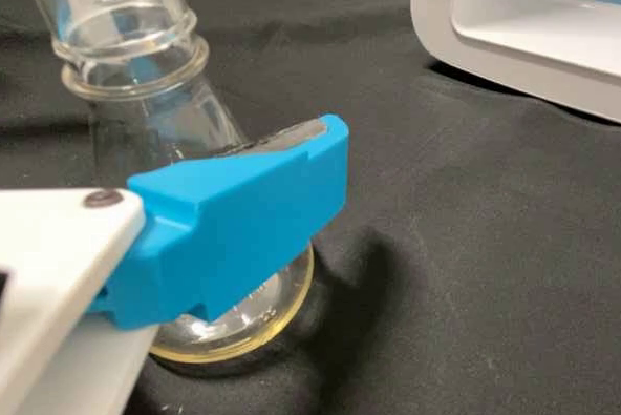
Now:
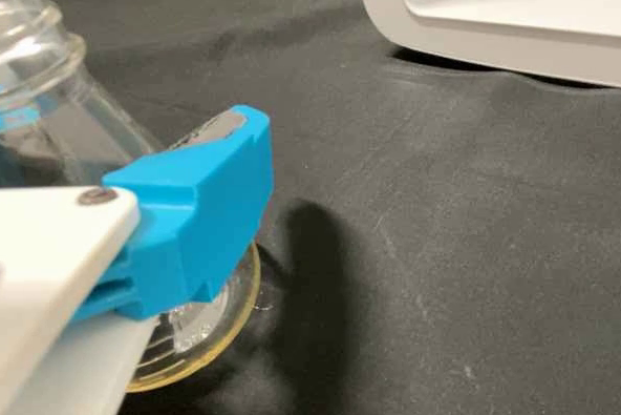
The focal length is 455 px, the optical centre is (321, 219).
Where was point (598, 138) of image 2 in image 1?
[615, 171]
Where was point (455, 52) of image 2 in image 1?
[491, 73]
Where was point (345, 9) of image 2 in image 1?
[386, 17]
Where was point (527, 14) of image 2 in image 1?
[563, 49]
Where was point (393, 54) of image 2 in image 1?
[430, 66]
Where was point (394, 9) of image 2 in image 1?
[439, 26]
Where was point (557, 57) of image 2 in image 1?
[585, 92]
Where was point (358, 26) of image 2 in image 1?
[398, 34]
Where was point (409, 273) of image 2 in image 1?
[440, 272]
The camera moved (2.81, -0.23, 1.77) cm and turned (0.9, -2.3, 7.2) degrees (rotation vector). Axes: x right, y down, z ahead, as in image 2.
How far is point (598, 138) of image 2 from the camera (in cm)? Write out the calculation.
In image 1: (615, 171)
Lens distortion: small
With the camera's turn undone = (615, 171) rotated by (-0.9, 2.3, -7.2) degrees = (633, 138)
Parallax in x = 633 - 598 = 35 px
Pixels from centre = 633 - 321 = 312 px
Depth = (focal length · move right - pixels from centre · move ahead) / parallax = (455 · 2.81 - 312 · 1.77) / 35 = (1278.55 - 552.24) / 35 = 726.31 / 35 = 20.8 cm
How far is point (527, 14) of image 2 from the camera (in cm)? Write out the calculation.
In image 1: (563, 49)
Lens distortion: small
With the camera's turn undone = (563, 49) rotated by (-0.9, 2.3, -7.2) degrees = (562, 23)
Parallax in x = 562 - 527 = 35 px
Pixels from centre = 562 - 321 = 241 px
Depth = (focal length · move right - pixels from centre · move ahead) / parallax = (455 · 2.81 - 241 · 1.77) / 35 = (1278.55 - 426.57) / 35 = 851.98 / 35 = 24.3 cm
